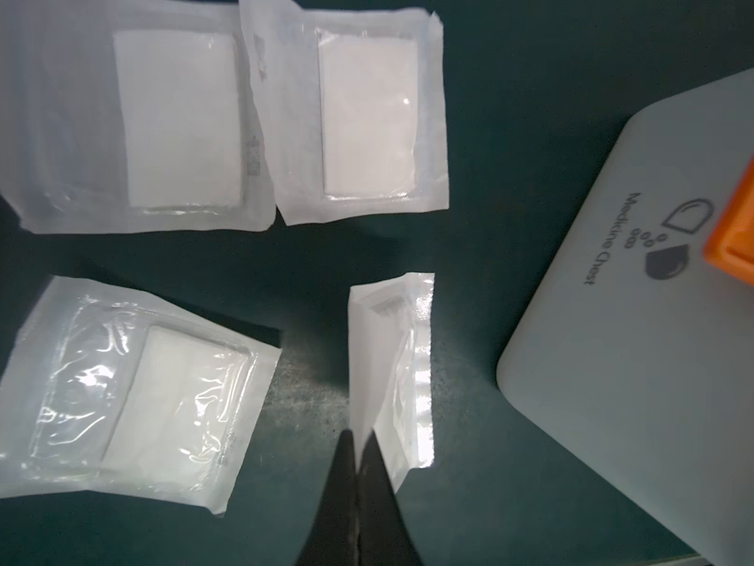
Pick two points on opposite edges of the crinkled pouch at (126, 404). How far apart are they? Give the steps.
Real span ≈ 9.5 cm
Edges: (96, 491), (164, 300)
Span in pixels = √((164 − 96)² + (491 − 300)²) = 203 px
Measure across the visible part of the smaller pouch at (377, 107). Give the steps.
Real span ≈ 10.0 cm
Edges: (258, 112), (444, 105)
Span in pixels = √((444 − 258)² + (112 − 105)²) = 186 px
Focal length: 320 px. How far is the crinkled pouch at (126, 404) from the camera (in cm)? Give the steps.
Depth = focal length × real span / span in pixels = 320 × 9.5 / 203 = 15.0 cm
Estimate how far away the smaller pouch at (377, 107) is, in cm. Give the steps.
Depth = focal length × real span / span in pixels = 320 × 10.0 / 186 = 17.2 cm
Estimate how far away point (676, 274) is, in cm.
13.9
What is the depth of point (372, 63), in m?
0.17
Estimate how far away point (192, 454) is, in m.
0.17
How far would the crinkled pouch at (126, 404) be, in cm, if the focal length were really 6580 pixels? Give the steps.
Depth = focal length × real span / span in pixels = 6580 × 9.5 / 203 = 307.9 cm
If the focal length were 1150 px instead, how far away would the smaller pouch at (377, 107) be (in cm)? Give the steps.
Depth = focal length × real span / span in pixels = 1150 × 10.0 / 186 = 61.8 cm
